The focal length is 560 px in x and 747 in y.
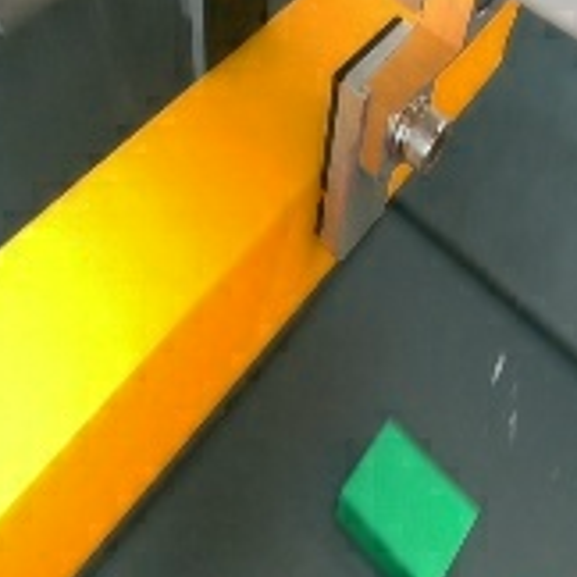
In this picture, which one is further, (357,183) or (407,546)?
(407,546)

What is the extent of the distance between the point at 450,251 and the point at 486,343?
0.195ft

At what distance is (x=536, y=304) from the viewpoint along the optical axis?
39.6 cm

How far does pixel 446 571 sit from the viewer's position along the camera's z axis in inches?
12.81

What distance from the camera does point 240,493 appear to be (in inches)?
13.36

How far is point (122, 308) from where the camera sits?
11.5 centimetres

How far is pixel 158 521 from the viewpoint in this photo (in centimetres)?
32.9

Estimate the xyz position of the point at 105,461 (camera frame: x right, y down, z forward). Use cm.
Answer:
(-3.9, 2.7, 11.5)

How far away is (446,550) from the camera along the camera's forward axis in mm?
301

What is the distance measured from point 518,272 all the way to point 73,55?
0.410 m

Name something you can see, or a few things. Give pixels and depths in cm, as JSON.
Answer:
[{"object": "green notched block", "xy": [418, 511], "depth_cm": 30.9}]

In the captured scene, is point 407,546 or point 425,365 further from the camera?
point 425,365

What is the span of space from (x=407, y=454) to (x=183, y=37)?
0.363m

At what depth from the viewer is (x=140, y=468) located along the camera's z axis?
5.15 inches

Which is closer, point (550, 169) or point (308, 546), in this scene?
point (308, 546)

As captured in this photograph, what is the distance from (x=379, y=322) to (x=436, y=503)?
11.2cm

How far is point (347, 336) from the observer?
0.391m

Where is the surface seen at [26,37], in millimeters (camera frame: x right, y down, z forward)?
(-255, -184, 520)
